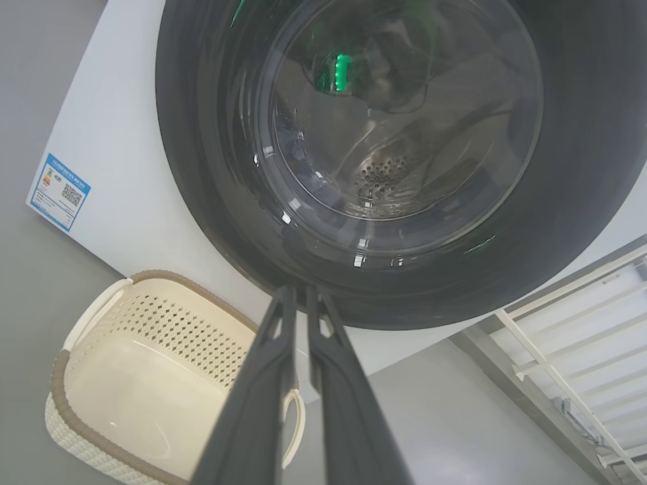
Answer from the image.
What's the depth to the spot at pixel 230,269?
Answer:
The spot at pixel 230,269 lies at roughly 51.3 centimeters from the camera.
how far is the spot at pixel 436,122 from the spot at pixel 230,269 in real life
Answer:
The Euclidean distance from the spot at pixel 230,269 to the spot at pixel 436,122 measures 35.7 centimeters.
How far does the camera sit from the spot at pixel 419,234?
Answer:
The camera is separated from the spot at pixel 419,234 by 44.8 centimeters.
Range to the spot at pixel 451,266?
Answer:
The z-distance from the camera to the spot at pixel 451,266 is 42.3 centimeters.
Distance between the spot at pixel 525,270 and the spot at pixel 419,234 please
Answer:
A string stretched from the spot at pixel 525,270 to the spot at pixel 419,234 would measure 13.1 centimeters.
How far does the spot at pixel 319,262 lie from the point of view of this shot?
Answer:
In this image, the depth of the spot at pixel 319,262 is roughly 45.5 centimeters.
